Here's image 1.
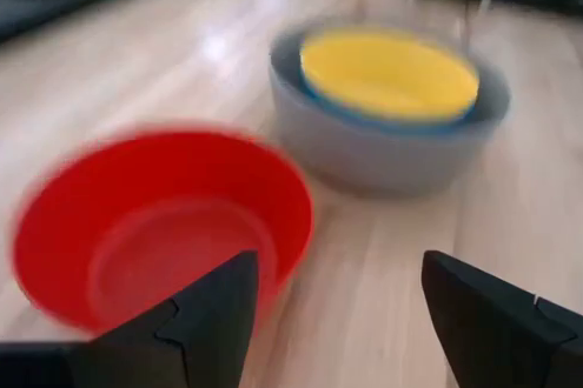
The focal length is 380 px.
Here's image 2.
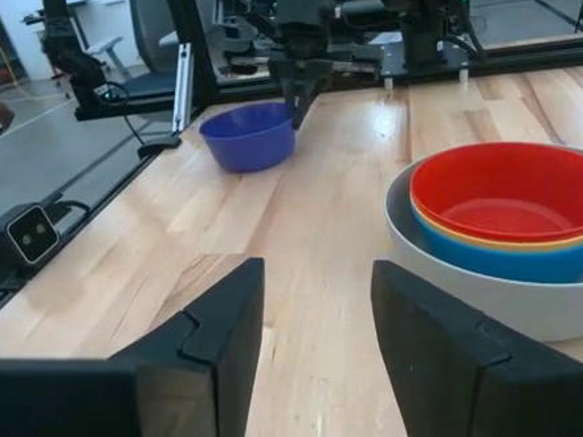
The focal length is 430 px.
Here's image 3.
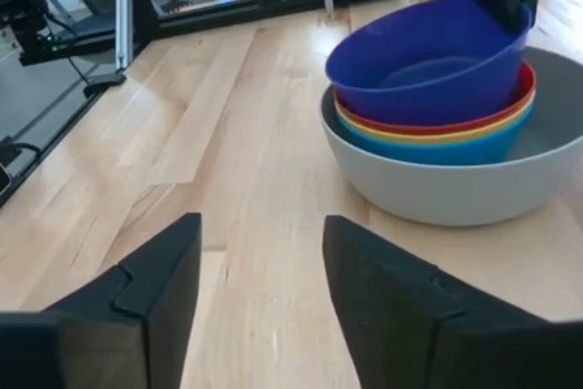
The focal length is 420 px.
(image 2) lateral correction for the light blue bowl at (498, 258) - 10.3 centimetres to the right
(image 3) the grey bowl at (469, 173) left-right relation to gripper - right
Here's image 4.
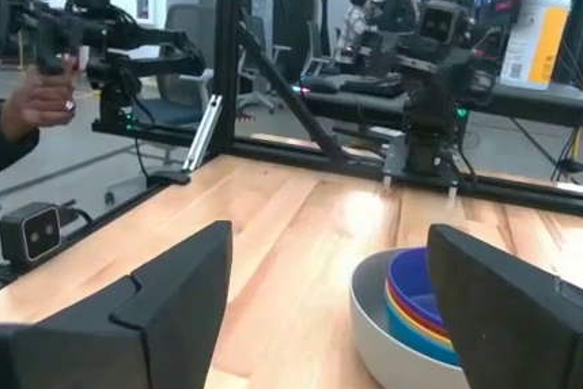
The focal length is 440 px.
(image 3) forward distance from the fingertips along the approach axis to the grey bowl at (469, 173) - 10.6 centimetres
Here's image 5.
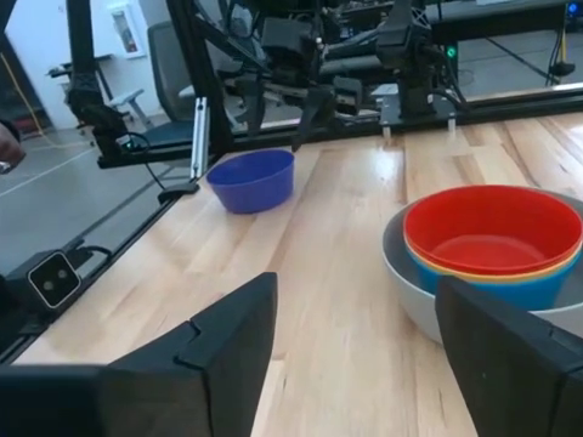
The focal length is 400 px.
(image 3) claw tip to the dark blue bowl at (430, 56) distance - 25.5 centimetres
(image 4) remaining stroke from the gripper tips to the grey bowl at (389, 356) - 14.0 centimetres
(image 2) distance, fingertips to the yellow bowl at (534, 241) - 16.2 centimetres
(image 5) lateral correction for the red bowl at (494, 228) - 12.7 centimetres to the right
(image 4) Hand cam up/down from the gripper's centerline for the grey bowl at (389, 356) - down
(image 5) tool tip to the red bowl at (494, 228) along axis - 20.4 centimetres
